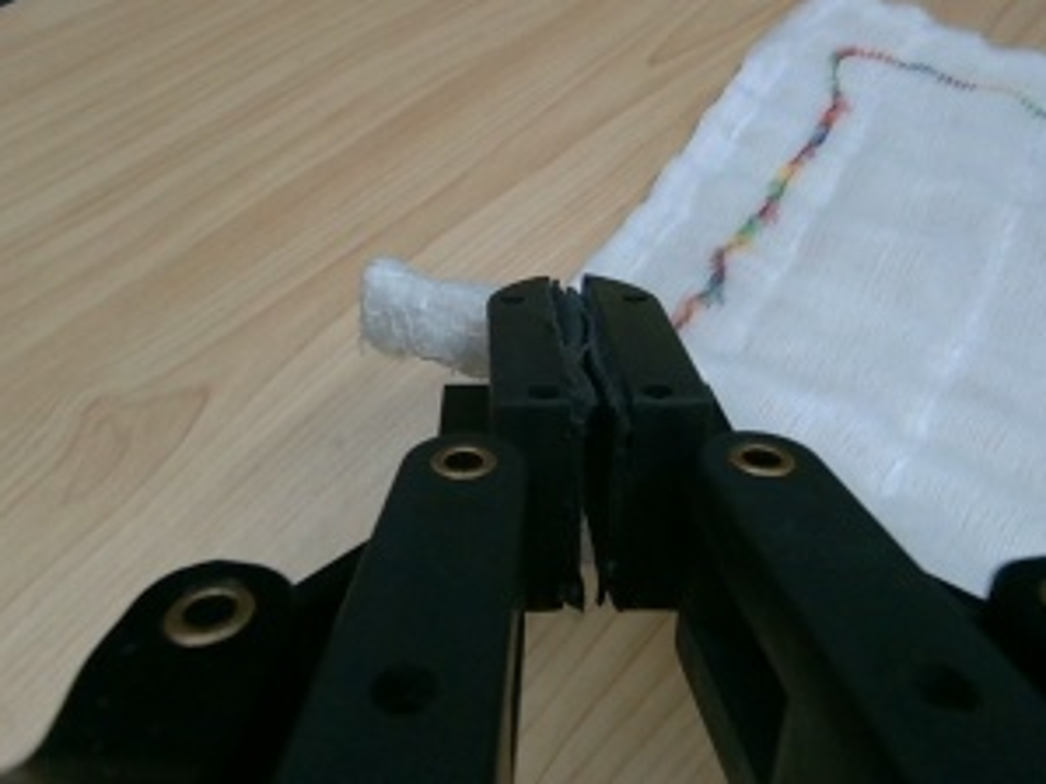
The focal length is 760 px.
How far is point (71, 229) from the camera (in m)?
0.21
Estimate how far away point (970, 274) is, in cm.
20.5
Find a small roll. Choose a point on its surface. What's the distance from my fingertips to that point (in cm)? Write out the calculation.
Where the fingertips would meet: pixel (582, 378), depth ≈ 11.2 cm
Small roll: pixel (418, 316), depth ≈ 13.1 cm
Ahead = object depth - fingertip depth = 13.1 - 11.2 = 1.9 cm
Right of the fingertips ≈ -2.7 cm
Down from the fingertips ≈ -1.0 cm
Total distance = sqrt(ahead^2 + right^2 + down^2) = sqrt(1.9^2 + (-2.7)^2 + (-1.0)^2) = 3.4 cm
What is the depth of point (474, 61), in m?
0.25
